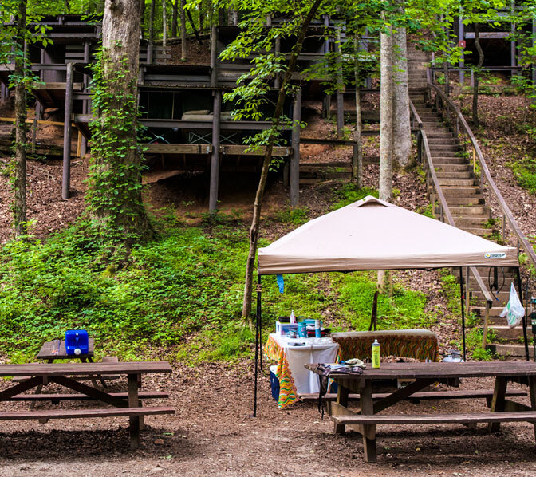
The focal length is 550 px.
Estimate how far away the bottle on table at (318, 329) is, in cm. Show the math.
Edges: (317, 319), (318, 338)
Real size ≈ 25.7 cm
Apparent size = √((318 − 317)² + (338 − 319)²) = 19 px
Depth = focal length × real size / apparent size = 550 × 25.7 / 19 = 743.9 cm
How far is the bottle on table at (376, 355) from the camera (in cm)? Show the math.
Edges: (375, 339), (375, 368)
Real size ≈ 29.0 cm
Apparent size = 368 − 339 = 29 px
Depth = focal length × real size / apparent size = 550 × 29.0 / 29 = 550.0 cm
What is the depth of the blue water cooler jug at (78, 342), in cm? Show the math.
Edges: (77, 329), (76, 355)
Real size ≈ 29.9 cm
Apparent size = √((77 − 76)² + (355 − 329)²) = 26 px
Depth = focal length × real size / apparent size = 550 × 29.9 / 26 = 632.5 cm
